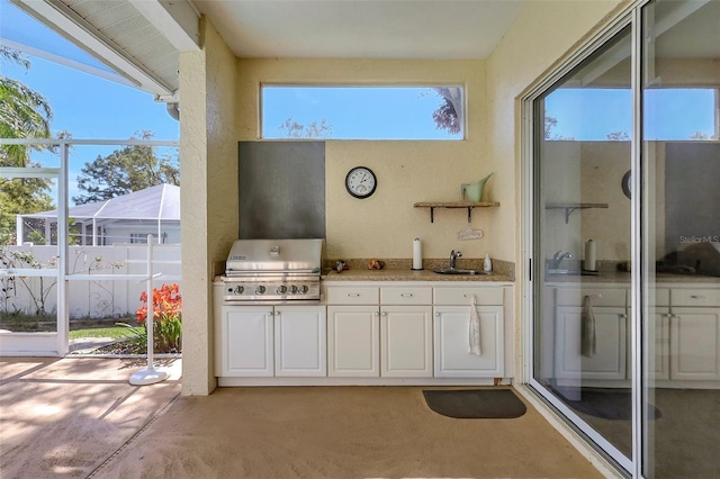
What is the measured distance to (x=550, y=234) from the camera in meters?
2.35

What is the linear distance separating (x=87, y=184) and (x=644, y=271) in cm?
462

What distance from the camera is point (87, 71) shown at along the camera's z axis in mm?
3066

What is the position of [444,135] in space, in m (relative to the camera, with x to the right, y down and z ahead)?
(0.85, -1.05, 3.33)

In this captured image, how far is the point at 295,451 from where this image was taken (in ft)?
6.35

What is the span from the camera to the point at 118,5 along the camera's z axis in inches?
88.2

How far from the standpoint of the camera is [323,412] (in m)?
2.38

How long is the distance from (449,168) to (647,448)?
8.09 feet

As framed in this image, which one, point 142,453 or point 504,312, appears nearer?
point 142,453

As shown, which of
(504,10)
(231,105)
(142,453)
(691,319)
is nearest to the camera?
(691,319)

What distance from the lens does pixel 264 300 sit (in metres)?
2.70

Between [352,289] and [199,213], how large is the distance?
1.37m

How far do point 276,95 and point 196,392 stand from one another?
279cm

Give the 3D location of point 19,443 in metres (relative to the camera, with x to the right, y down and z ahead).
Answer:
(-2.06, 1.24, 2.00)

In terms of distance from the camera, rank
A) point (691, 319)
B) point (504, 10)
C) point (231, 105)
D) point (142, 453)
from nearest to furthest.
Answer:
point (691, 319)
point (142, 453)
point (504, 10)
point (231, 105)

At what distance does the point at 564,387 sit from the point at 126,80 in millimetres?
4638

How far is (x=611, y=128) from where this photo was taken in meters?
1.77

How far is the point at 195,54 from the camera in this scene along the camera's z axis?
2.59 meters

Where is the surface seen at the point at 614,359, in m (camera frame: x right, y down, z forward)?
(1.37, 0.64, 1.77)

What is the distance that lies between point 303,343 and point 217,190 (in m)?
1.48

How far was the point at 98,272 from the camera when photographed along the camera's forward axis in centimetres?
351
